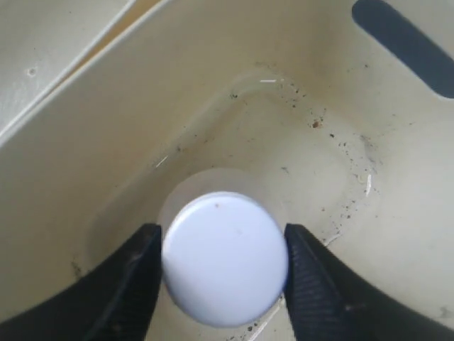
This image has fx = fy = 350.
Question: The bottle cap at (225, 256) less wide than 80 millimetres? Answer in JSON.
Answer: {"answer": true}

